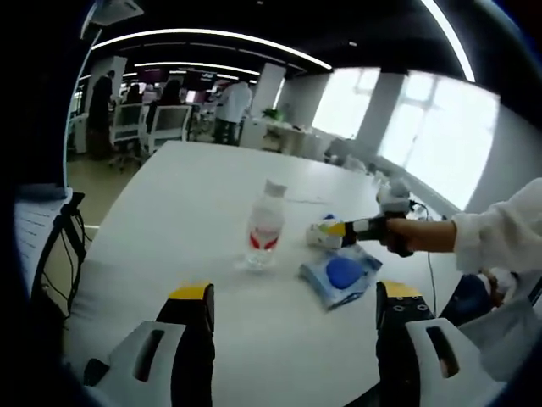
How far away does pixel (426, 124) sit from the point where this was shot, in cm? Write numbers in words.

One hundred eighty-five centimetres.

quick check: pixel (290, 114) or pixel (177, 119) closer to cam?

Pixel (177, 119).

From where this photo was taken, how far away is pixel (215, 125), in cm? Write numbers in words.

Two hundred forty-one centimetres.

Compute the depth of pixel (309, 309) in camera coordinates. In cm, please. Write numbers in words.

Twenty-eight centimetres.

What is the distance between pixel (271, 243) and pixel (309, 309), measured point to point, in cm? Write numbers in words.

Fourteen centimetres.

